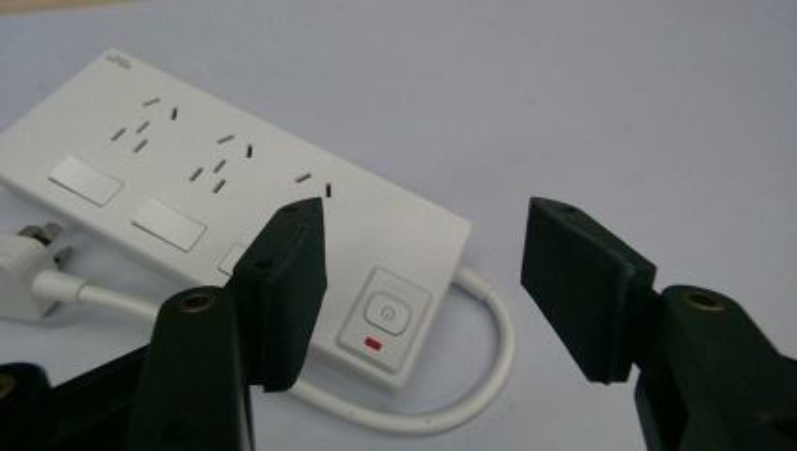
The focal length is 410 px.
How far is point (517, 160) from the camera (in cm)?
24.4
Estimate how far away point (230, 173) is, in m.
0.189
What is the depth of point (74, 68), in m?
0.232
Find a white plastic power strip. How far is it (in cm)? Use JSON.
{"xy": [226, 209], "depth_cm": 18.1}
